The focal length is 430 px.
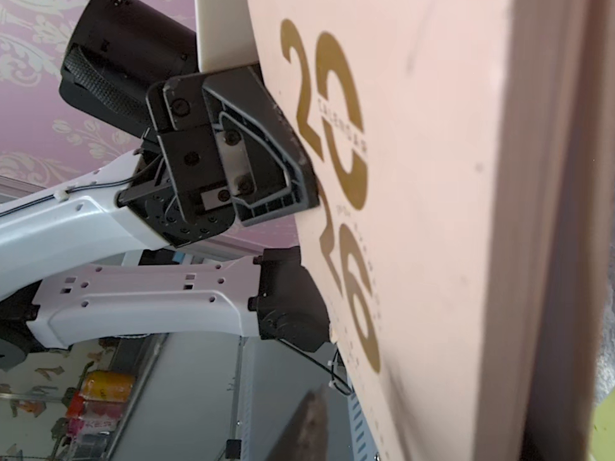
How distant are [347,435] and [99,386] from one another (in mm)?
977

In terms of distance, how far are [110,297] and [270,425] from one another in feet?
1.37

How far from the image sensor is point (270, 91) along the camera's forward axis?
167mm

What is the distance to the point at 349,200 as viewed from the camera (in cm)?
10.7

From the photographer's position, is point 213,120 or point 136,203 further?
point 136,203

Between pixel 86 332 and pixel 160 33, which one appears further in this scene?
pixel 86 332

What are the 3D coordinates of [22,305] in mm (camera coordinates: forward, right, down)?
(434, -235, 54)

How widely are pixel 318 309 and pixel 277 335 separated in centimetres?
4.7

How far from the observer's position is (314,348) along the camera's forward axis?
48.2 centimetres

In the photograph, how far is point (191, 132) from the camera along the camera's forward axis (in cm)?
20.3

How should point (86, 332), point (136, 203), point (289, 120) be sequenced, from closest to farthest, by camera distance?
point (289, 120)
point (136, 203)
point (86, 332)

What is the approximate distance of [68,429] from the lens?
56.09 inches

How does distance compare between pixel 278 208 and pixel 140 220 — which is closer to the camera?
pixel 278 208

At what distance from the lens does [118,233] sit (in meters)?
0.35

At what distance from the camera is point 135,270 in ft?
1.53

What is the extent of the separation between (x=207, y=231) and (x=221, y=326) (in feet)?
0.50

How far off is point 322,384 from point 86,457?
1.25 m

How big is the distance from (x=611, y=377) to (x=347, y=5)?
0.28m

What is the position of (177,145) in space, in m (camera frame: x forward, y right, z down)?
(0.205, -0.056, -0.037)

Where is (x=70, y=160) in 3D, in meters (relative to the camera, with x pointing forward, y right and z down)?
(0.741, -0.354, -0.109)

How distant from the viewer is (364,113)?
0.08 meters

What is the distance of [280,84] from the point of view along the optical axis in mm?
143

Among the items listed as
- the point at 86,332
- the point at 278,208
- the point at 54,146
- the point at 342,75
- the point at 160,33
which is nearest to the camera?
the point at 342,75
